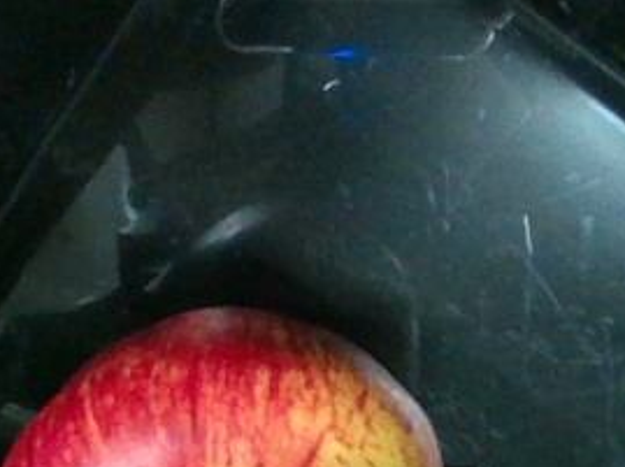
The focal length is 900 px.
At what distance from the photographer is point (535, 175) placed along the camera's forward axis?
0.179m

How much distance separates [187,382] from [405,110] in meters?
0.074

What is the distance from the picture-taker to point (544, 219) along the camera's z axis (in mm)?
181

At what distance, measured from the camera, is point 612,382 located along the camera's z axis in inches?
7.39

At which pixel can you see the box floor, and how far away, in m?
[584, 210], 0.180 m

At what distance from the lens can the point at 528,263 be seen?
183mm

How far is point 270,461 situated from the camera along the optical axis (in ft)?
0.414

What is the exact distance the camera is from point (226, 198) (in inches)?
7.24

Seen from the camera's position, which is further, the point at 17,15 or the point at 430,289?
the point at 430,289

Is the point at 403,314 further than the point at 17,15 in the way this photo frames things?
Yes

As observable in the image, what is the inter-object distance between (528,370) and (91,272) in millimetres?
93

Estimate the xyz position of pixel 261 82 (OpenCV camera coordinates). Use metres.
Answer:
(-0.010, -0.030, 0.178)

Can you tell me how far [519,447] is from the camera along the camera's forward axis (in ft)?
0.632

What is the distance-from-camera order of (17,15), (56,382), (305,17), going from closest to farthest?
(17,15) → (305,17) → (56,382)

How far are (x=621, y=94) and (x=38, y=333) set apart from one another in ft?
0.424

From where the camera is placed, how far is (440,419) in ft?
0.631

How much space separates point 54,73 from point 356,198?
0.209 feet

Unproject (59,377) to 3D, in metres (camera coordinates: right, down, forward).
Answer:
(-0.055, 0.031, 0.195)
